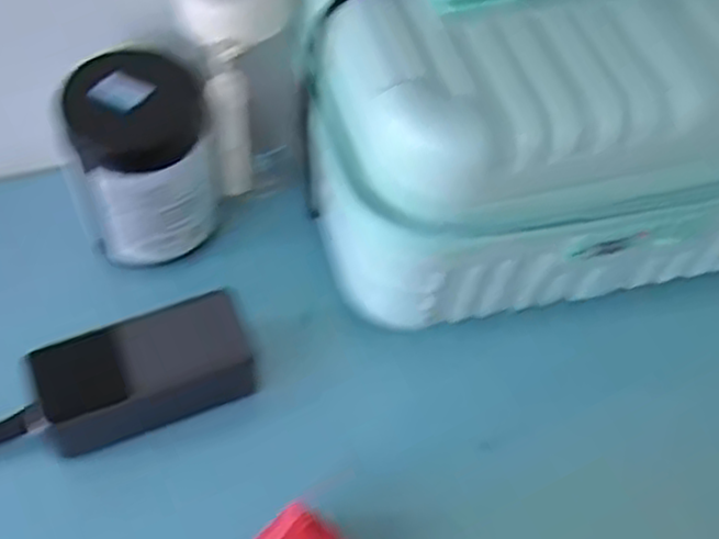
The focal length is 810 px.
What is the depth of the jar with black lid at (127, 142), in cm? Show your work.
Opposite edges: (137, 46), (137, 266)
Physical span ≈ 14.6 cm
Apparent span = 266 − 46 = 220 px
Depth = focal length × physical span / apparent span = 810 × 14.6 / 220 = 53.8 cm
